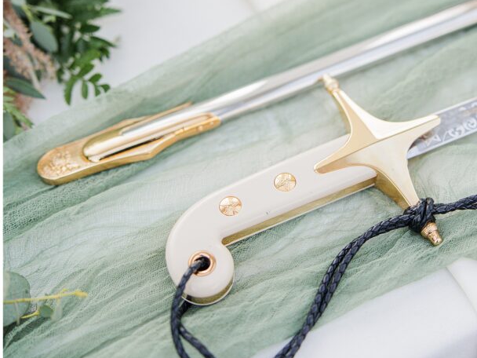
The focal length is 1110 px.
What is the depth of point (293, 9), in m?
0.91
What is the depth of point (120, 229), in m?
0.79
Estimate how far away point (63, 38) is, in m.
0.89
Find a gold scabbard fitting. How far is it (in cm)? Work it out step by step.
Position in the image: (117, 147)
Opposite edges: (38, 170), (219, 118)
Size in pixels = sqrt((219 - 38)^2 + (170 - 118)^2) = 188 px
Actual size ≈ 13.8 cm
Depth = focal length * actual size / size in pixels = 1110 * 13.8 / 188 = 81.5 cm
